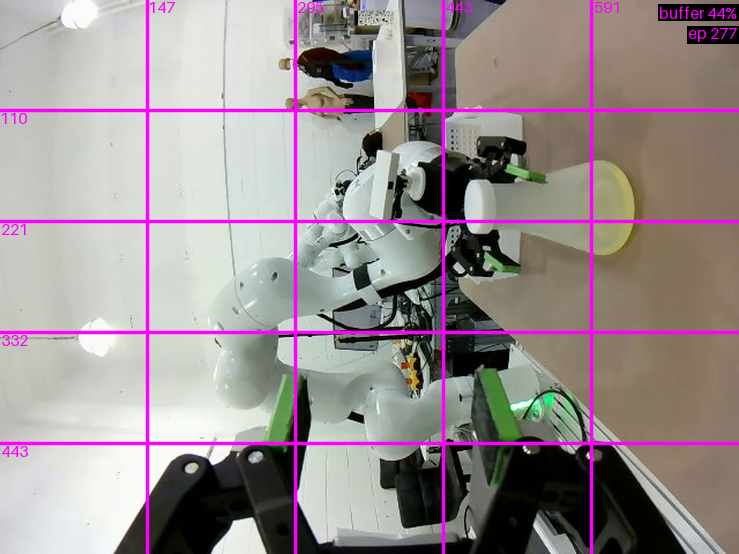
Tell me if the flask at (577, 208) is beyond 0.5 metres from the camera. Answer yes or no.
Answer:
no
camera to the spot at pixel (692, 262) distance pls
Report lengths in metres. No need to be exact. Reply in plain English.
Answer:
In this image, the depth of the spot at pixel (692, 262) is roughly 0.3 metres.
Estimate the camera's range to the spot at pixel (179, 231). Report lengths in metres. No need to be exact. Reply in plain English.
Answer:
The spot at pixel (179, 231) is at a depth of 3.6 metres.
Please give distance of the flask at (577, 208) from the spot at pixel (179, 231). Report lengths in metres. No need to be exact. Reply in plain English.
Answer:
Measured point to point, the flask at (577, 208) and the spot at pixel (179, 231) are 3.8 metres apart.
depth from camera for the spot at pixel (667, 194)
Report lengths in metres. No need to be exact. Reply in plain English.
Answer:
The distance between the lens and the spot at pixel (667, 194) is 0.3 metres.
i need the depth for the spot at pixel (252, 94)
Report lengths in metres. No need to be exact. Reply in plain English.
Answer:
The spot at pixel (252, 94) lies at roughly 3.3 metres from the camera.
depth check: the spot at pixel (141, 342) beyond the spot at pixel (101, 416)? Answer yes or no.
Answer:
yes
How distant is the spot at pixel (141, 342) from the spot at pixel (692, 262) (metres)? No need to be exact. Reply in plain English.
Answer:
The estimated distance from the spot at pixel (141, 342) to the spot at pixel (692, 262) is 4.4 metres.
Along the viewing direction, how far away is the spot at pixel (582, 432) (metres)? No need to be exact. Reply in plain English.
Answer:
The distance from the camera to the spot at pixel (582, 432) is 0.7 metres.
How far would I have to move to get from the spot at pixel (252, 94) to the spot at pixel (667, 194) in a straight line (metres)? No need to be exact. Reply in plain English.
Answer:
Taking depth into account, the spot at pixel (252, 94) and the spot at pixel (667, 194) are 3.7 metres apart.
